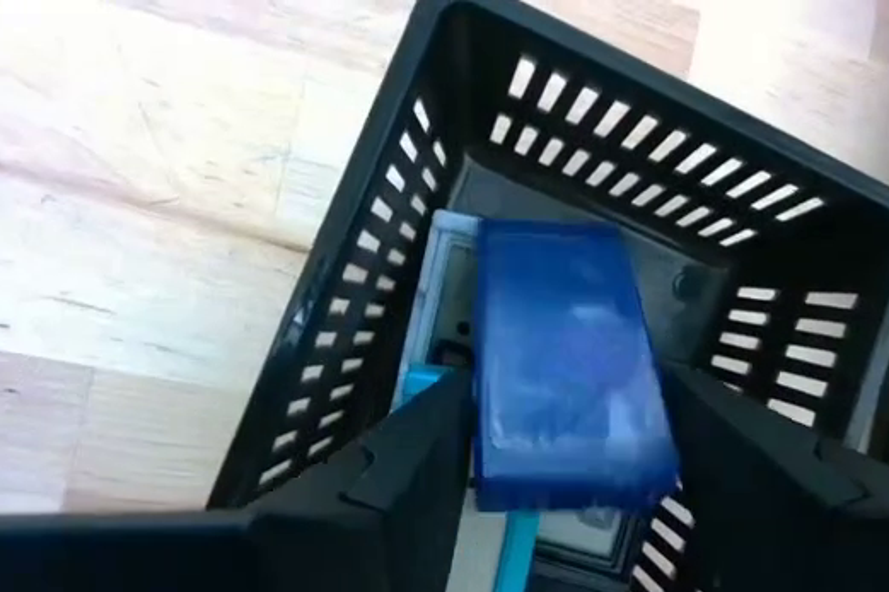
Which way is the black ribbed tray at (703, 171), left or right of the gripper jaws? right
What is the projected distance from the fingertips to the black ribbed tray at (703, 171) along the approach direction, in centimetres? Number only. 3.3
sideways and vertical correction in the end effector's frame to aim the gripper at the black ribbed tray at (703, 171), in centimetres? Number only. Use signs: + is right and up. (2.9, 4.0)
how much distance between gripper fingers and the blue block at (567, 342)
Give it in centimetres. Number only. 1.3
